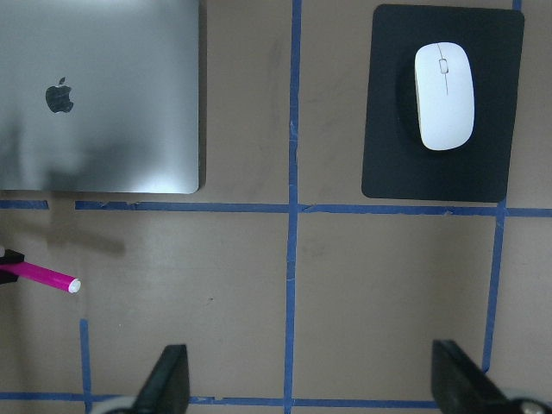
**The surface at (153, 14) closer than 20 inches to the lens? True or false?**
true

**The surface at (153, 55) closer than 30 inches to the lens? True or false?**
true

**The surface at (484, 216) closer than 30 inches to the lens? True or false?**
true

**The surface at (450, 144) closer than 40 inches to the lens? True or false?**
true

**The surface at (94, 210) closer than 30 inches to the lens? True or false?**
true

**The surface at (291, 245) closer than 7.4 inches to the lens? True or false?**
false

